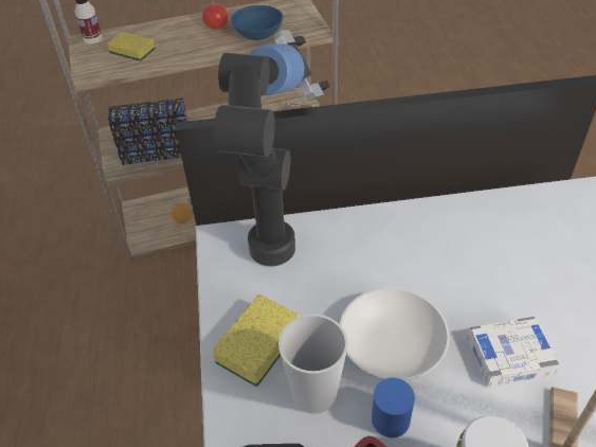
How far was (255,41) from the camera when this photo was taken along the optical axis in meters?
1.686

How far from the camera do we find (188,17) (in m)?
1.787

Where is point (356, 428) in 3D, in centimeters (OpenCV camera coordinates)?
(6.9, 24.4, 77.3)

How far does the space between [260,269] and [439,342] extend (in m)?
0.277

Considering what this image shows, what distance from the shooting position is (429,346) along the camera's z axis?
2.744 ft

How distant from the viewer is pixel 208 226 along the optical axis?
1009 millimetres

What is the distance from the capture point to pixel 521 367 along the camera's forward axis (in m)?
0.792

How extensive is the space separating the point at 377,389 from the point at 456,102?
501 millimetres

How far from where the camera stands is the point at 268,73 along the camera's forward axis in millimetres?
887

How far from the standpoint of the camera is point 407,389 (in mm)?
743

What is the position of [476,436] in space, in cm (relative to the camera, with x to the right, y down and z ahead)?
(17.8, 21.2, 64.5)

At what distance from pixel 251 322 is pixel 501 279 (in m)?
0.361

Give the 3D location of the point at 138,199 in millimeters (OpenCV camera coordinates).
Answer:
(-550, -82, 2207)

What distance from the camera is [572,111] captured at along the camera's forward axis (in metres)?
1.071

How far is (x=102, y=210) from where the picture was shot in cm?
219.9
